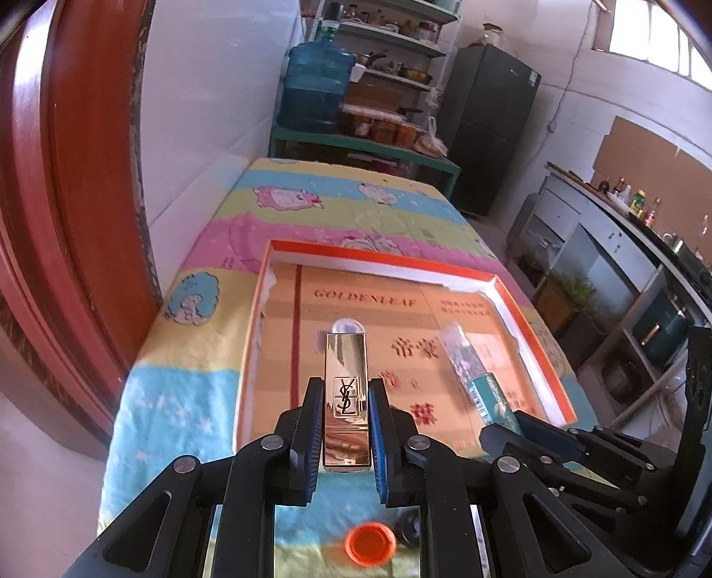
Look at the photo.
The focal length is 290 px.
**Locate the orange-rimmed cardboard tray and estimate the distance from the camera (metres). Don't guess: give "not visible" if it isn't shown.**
column 504, row 346, 0.30 metres

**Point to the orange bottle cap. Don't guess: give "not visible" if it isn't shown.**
column 370, row 543

